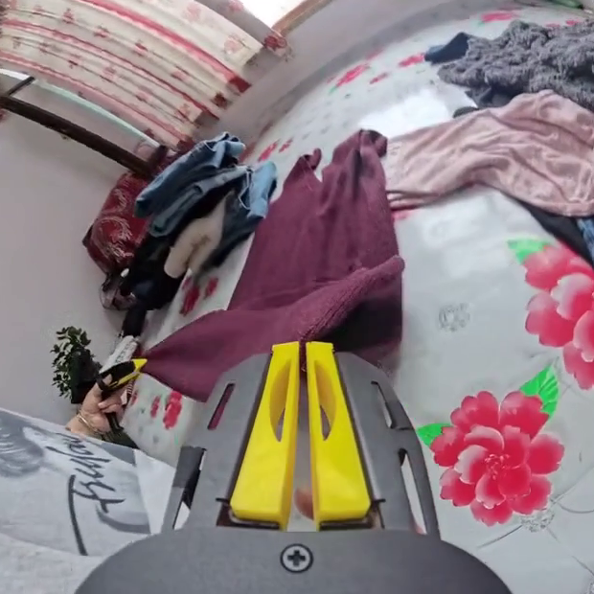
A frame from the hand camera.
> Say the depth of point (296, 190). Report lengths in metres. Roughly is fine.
Around 0.71 metres.
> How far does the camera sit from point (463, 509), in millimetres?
Around 169 millimetres.
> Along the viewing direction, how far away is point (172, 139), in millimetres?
Around 1780 millimetres.
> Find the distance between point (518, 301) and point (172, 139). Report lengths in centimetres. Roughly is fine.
Around 229 centimetres.
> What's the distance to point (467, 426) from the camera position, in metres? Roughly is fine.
Around 0.21 metres.
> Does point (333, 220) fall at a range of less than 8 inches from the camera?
No.
